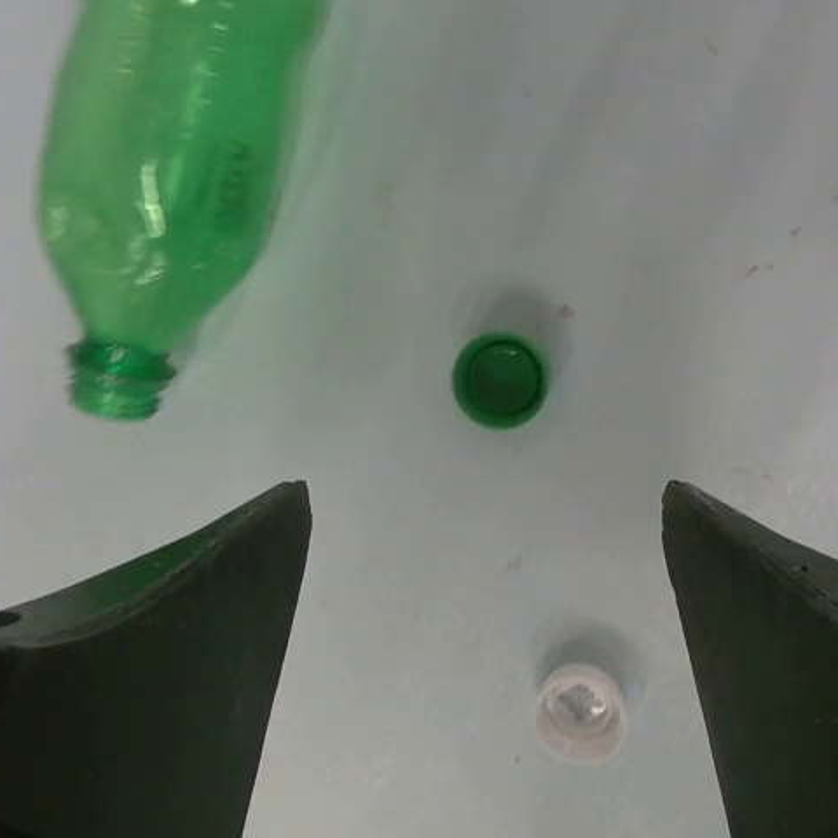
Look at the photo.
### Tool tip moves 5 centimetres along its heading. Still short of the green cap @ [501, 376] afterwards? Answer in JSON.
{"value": true}

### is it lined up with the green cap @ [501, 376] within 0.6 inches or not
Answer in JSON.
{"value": false}

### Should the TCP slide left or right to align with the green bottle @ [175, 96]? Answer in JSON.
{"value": "left"}

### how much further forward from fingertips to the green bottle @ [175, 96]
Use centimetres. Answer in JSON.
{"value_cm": 10.4}

